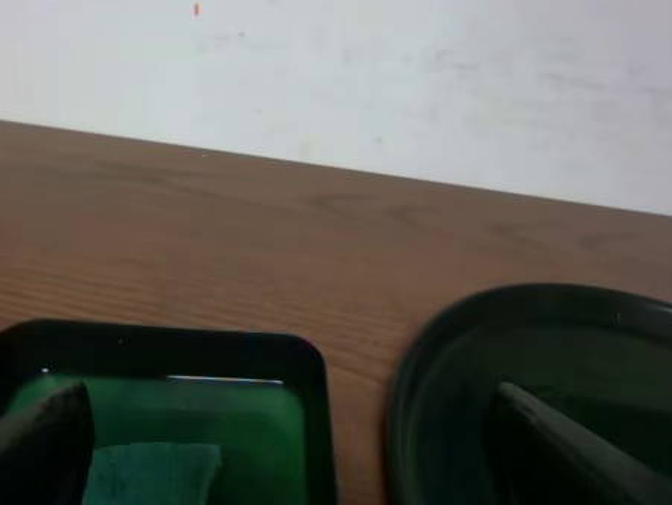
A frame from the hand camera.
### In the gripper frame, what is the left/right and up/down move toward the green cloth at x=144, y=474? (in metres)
left 0.07 metres / down 0.14 metres

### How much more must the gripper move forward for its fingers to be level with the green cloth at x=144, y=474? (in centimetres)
9 centimetres

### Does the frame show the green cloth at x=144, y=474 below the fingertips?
yes

